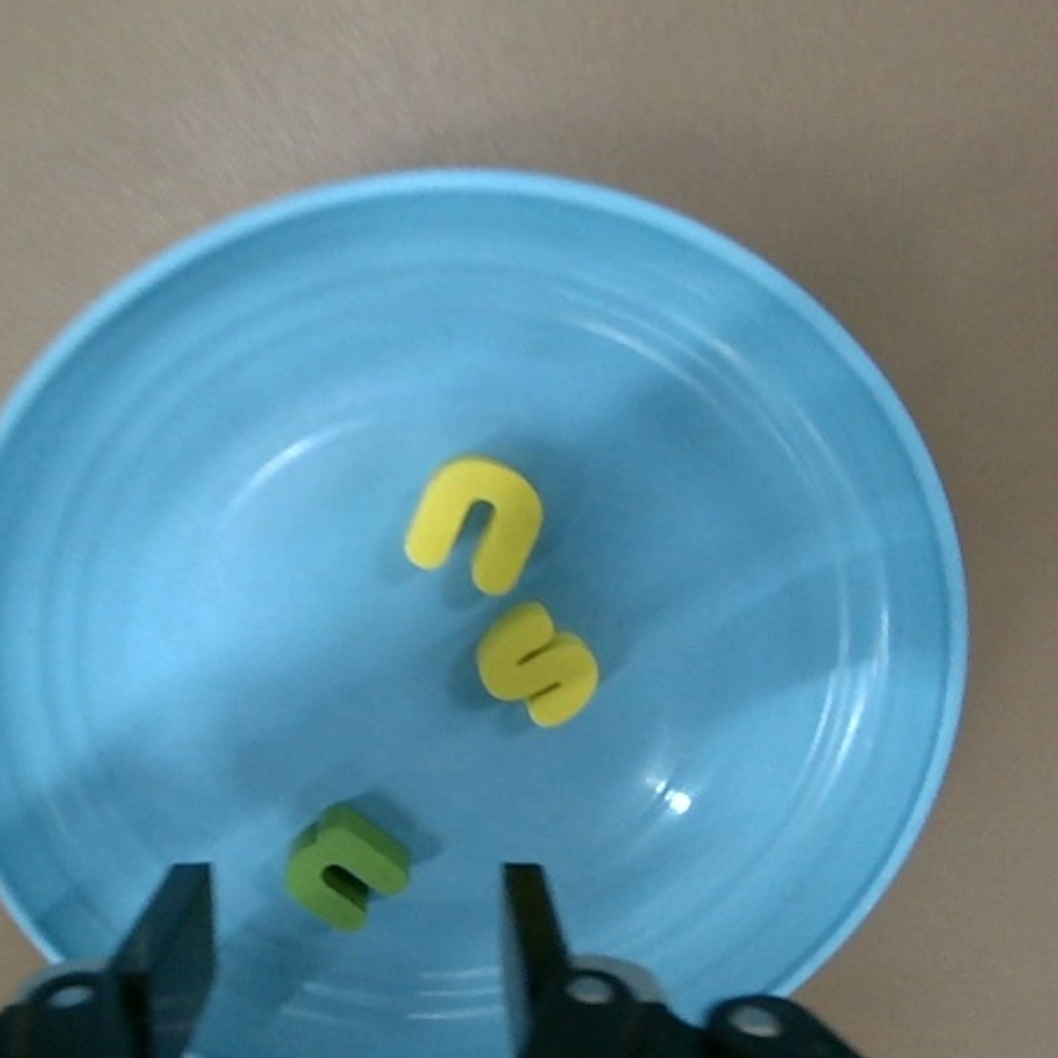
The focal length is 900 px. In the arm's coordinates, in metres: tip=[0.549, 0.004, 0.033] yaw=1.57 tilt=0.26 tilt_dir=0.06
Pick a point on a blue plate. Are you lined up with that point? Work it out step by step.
Blue plate: pixel (189, 640)
Where the gripper would land: (361, 795)
Error right in the picture ≈ -0.034 m
Error up in the picture ≈ 0.037 m
Picture right, in the arm's axes = (cos(yaw), sin(yaw)) = (cos(1.57), sin(1.57)) = (0.001, 1.000)
Picture up, in the arm's axes = (-sin(yaw), cos(yaw)) = (-1.000, 0.001)
Move = error right * picture right + error up * picture up = -0.034 * (0.001, 1.000) + 0.037 * (-1.000, 0.001) = (-0.037, -0.034) m
Target = tip + move = (0.549, 0.004) + (-0.037, -0.034) = (0.512, -0.030) m
Distance to move = sqrt((-0.037)^2 + (-0.034)^2) = 0.050 m
Lined up (within 0.02 m)? 0.050 >= 0.02, so no
